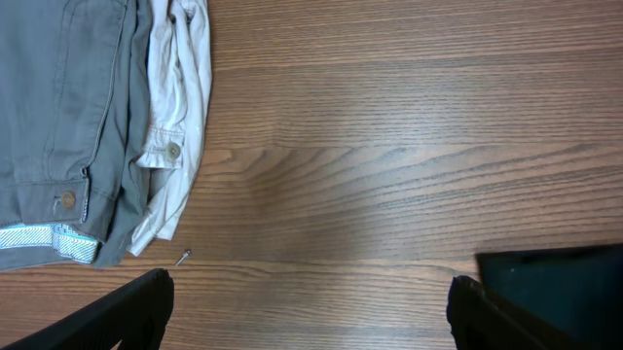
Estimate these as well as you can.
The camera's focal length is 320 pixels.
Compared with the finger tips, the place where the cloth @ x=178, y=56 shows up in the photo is higher.
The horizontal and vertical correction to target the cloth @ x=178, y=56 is 13.2 centimeters left and 4.1 centimeters up.
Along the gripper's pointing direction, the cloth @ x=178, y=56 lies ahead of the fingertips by 25.9 centimeters.
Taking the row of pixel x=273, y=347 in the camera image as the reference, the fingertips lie above it.
